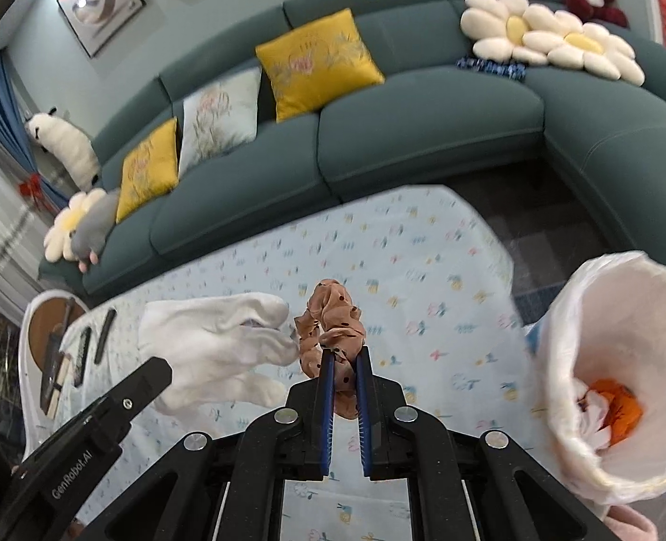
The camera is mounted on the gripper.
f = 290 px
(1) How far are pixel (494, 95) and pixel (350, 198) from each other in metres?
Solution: 0.543
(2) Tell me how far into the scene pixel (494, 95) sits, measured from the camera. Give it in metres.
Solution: 0.639
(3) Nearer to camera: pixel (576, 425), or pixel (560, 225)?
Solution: pixel (576, 425)
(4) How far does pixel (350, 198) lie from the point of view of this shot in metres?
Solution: 0.850
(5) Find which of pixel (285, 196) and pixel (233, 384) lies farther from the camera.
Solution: pixel (285, 196)
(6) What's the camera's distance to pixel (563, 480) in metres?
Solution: 0.141
